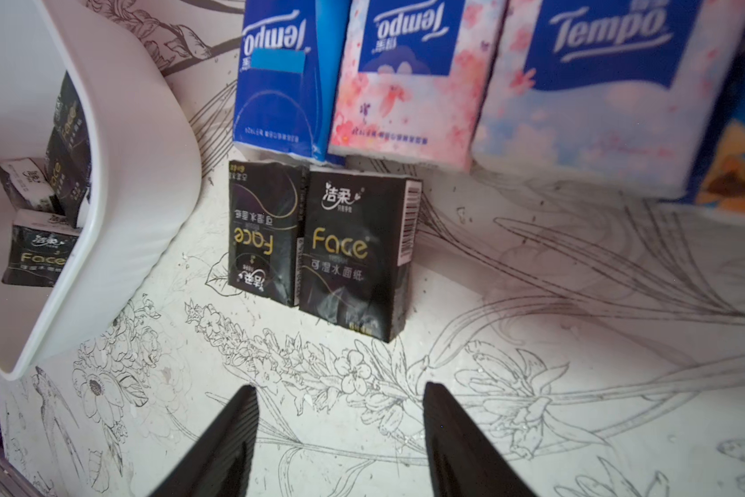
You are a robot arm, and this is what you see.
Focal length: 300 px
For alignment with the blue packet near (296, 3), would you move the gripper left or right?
left

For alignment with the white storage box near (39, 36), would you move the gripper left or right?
left

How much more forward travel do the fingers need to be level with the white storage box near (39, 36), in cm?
17.3

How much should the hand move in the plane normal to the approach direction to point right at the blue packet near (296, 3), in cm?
left 1.9, then up 11.0

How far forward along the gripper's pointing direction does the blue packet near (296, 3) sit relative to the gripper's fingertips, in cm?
7.9

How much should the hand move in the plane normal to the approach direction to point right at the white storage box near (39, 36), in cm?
left 20.8, then up 10.8

